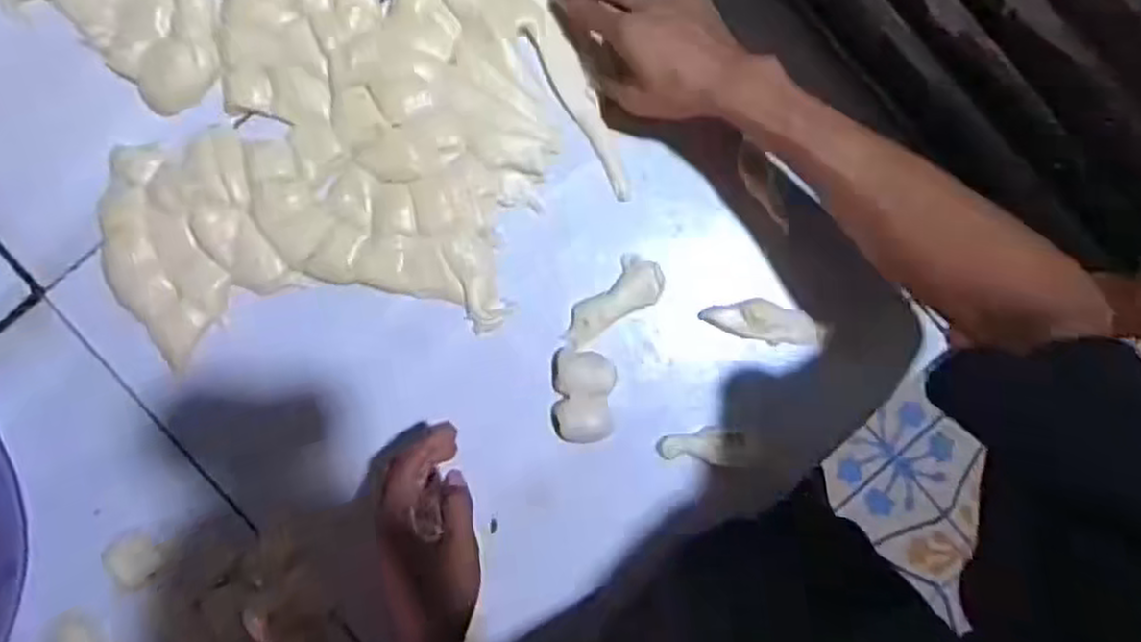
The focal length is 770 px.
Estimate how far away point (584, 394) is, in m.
0.581
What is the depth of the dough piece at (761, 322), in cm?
59.6
